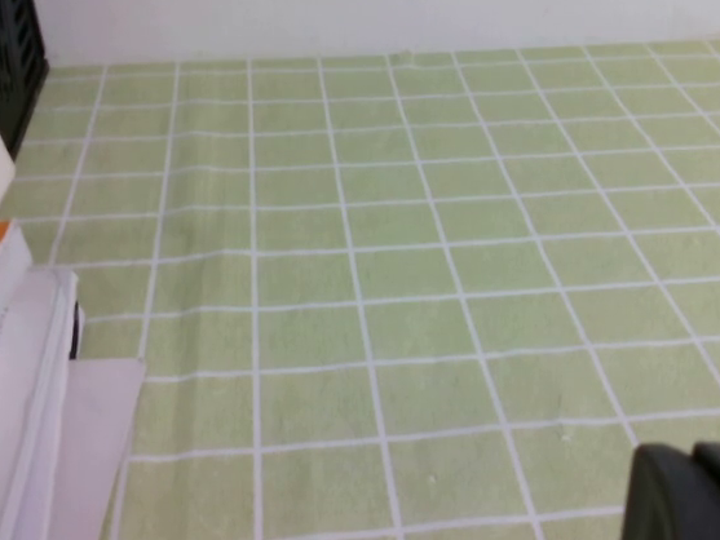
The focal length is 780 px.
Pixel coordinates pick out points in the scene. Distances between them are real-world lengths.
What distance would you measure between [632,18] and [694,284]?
0.281 m

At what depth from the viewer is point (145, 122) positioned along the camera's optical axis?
1.606 feet

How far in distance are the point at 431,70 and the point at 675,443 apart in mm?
331

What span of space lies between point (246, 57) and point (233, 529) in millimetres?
377

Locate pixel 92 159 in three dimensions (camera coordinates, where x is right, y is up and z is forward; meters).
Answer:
(-0.154, 0.064, 0.455)

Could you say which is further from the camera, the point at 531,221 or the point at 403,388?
the point at 531,221

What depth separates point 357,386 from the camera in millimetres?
323

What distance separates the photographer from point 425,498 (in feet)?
0.931

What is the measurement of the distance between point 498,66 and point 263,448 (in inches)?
14.32

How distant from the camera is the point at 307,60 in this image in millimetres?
558

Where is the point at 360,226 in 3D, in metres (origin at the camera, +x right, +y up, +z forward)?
(0.000, 0.023, 0.410)

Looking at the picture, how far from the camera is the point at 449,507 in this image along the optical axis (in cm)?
28.1

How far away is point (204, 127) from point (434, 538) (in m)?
0.306

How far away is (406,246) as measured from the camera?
1.306ft

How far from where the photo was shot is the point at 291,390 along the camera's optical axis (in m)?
0.320

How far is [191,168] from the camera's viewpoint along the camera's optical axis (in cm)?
44.9

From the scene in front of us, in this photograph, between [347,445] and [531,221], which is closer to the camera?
[347,445]

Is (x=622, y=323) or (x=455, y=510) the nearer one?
(x=455, y=510)

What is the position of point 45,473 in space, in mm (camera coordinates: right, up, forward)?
(-104, -67, 260)

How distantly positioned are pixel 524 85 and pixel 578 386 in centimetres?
27.4

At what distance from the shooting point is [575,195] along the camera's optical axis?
438mm
